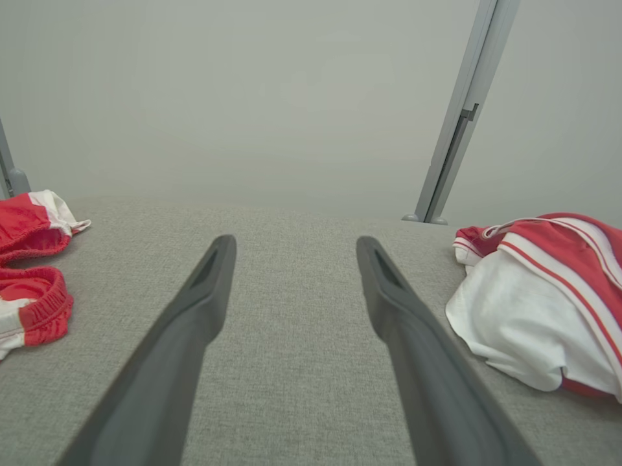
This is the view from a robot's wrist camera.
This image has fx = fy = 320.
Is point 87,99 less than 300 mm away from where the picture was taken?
No.
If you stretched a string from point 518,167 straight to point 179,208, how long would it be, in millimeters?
695 mm.
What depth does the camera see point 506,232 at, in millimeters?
290 mm.
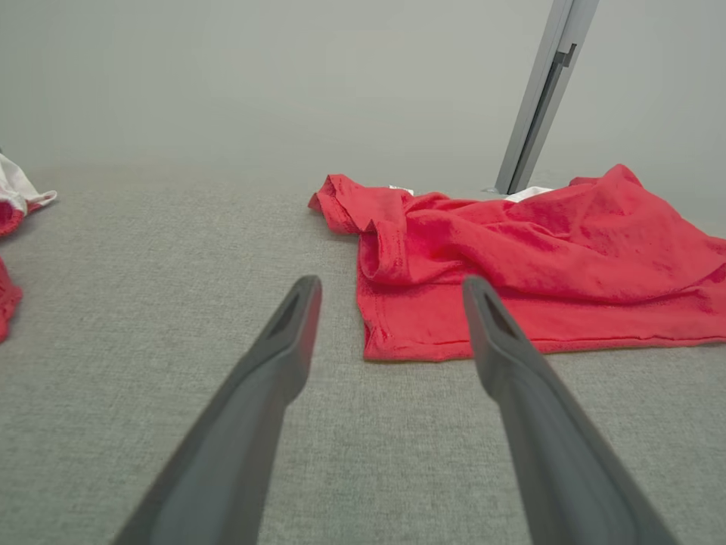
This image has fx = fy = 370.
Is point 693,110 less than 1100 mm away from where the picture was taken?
Yes.
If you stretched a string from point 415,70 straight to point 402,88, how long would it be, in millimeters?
36 mm.
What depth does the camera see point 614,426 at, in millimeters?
180 mm.
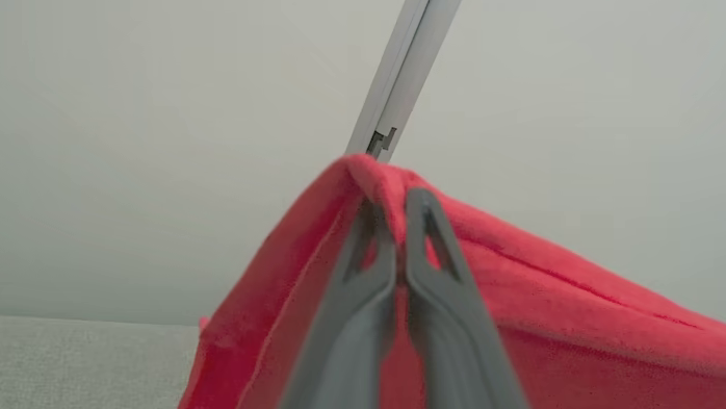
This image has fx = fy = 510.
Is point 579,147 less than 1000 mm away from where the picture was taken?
Yes.
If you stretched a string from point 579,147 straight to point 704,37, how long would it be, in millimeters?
258 mm.
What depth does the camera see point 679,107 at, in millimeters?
775 mm.
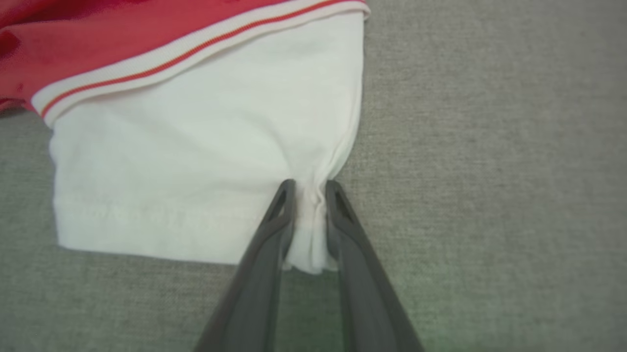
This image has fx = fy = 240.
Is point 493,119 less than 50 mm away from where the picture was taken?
No.
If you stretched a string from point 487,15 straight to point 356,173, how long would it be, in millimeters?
112 mm.
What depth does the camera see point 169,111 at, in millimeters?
96 mm.
